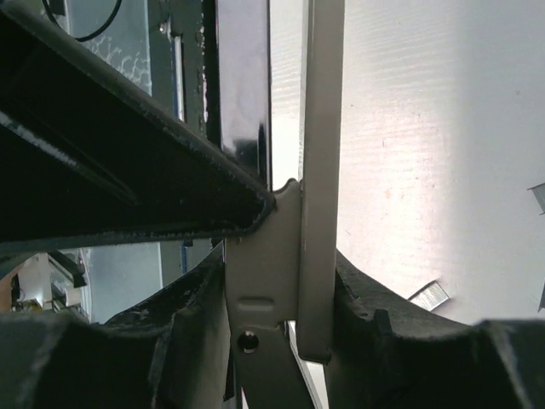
Say the depth of the point at <321, 327>. (in inches) Number only.
=> 3.8
What depth would a depth sensor at the camera report for the point at <169, 96>? (in inches) Number only.
=> 16.5
Tell me how far into the scene the point at <2, 243> sits, measured from the camera. (in inches) Number only.
=> 3.6
How far does the point at <321, 327> sit from the point at <169, 96>? (in inches) Number only.
=> 15.0
Work out how far the point at <226, 238> is from the camera's viewpoint. (in inches) Number only.
=> 4.0
